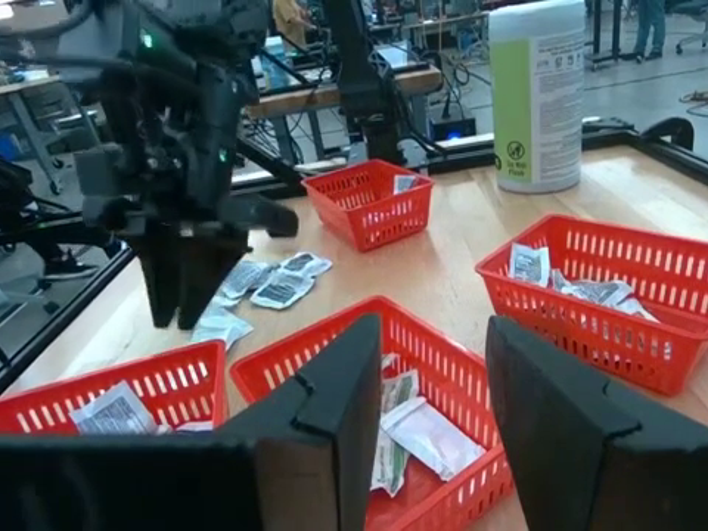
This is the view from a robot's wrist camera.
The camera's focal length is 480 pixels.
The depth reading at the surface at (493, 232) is fifty-two centimetres.
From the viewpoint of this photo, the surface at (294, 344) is thirty centimetres away.
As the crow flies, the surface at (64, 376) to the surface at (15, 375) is five centimetres.
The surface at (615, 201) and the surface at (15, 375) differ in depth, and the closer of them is the surface at (15, 375).
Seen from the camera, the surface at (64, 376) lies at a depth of forty-three centimetres.
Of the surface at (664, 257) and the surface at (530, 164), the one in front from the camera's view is the surface at (664, 257).
